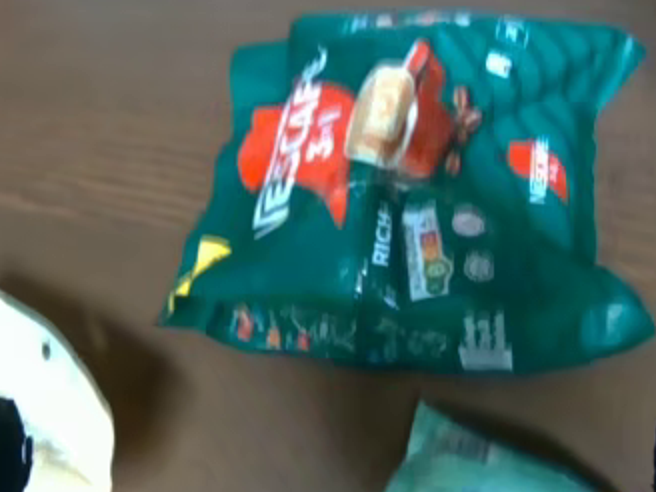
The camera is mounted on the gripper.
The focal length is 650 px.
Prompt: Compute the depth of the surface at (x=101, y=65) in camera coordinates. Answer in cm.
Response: Roughly 46.8 centimeters.

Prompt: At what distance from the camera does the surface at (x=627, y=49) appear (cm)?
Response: Roughly 34.4 centimeters.

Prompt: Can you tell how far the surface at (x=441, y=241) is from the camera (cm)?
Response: Roughly 28.9 centimeters.

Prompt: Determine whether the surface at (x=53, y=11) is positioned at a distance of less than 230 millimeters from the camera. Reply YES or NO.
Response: NO.

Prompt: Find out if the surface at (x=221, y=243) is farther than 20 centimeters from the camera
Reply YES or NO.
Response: YES.

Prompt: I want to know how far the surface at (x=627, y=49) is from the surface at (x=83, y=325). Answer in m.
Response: Roughly 0.337 meters.

